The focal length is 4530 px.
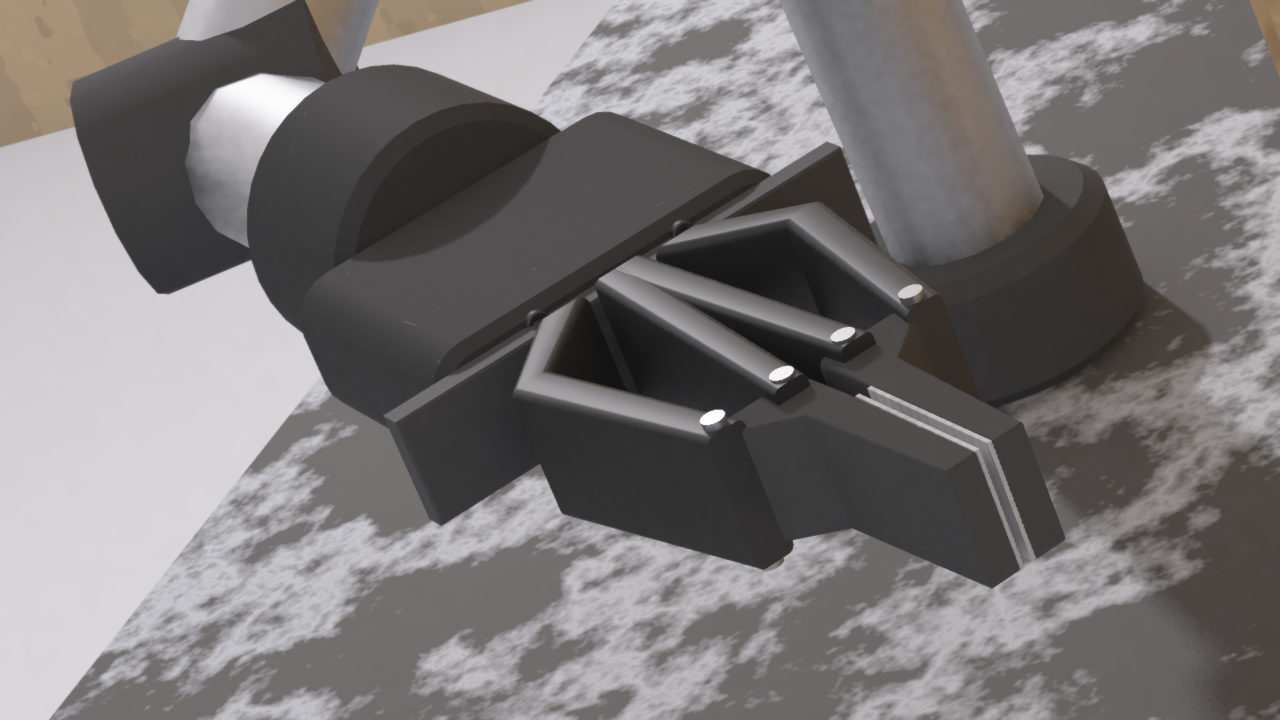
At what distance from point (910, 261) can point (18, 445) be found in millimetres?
2338

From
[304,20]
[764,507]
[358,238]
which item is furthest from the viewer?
[304,20]

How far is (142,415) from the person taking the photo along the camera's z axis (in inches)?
130.20

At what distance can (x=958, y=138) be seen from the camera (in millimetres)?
1058

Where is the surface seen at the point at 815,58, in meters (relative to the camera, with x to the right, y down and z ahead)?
(0.041, -0.070, 1.056)

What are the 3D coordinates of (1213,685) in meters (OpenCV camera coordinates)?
(0.118, 0.067, 0.931)

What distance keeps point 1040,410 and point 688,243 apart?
0.782 ft

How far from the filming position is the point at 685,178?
86.7 centimetres

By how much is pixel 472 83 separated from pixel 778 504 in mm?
2852

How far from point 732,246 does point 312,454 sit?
38.6cm

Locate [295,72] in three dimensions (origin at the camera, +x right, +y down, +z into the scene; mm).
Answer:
(-75, -62, 980)

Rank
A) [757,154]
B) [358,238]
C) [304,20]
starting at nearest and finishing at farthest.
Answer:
1. [358,238]
2. [304,20]
3. [757,154]

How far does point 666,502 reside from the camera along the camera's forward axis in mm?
798

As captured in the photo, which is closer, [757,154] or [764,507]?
[764,507]

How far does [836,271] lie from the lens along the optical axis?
819mm

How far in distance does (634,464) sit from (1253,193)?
0.360 metres

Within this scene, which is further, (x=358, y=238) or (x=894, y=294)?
(x=358, y=238)

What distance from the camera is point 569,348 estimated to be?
0.831m

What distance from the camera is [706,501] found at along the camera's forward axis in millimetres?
787

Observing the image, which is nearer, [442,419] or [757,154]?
[442,419]

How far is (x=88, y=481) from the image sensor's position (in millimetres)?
3243

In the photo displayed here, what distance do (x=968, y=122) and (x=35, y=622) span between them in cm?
208.5

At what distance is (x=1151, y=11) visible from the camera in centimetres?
124.1
